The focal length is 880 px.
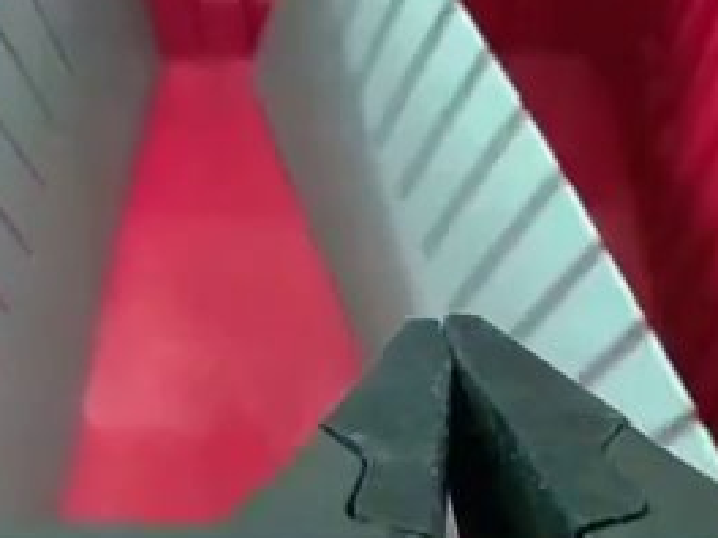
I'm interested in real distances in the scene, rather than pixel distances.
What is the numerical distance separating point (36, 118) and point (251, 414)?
0.156m

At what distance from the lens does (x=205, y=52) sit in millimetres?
483

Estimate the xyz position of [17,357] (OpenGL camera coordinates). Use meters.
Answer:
(-0.131, -0.033, -0.341)

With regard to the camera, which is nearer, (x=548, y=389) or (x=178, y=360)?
(x=548, y=389)

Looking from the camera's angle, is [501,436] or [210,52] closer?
[501,436]

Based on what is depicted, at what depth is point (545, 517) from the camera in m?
0.067

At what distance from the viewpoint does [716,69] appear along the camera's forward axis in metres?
0.340

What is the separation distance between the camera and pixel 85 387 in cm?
40.1

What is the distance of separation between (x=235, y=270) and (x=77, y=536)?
0.398 metres

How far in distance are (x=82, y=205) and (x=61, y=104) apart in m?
0.049

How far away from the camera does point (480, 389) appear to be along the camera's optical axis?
0.275ft

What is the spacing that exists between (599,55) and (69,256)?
0.289 meters

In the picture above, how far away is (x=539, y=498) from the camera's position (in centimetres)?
6.8

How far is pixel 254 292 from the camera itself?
42.4 cm

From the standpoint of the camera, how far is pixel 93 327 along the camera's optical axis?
411 mm

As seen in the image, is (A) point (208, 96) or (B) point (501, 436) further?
(A) point (208, 96)

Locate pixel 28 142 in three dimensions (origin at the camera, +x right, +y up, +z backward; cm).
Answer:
(-13.0, 5.0, -34.5)

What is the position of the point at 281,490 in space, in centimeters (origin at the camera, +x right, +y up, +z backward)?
(-0.6, -1.6, -6.4)

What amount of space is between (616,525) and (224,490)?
339 millimetres

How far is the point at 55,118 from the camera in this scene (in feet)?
1.203
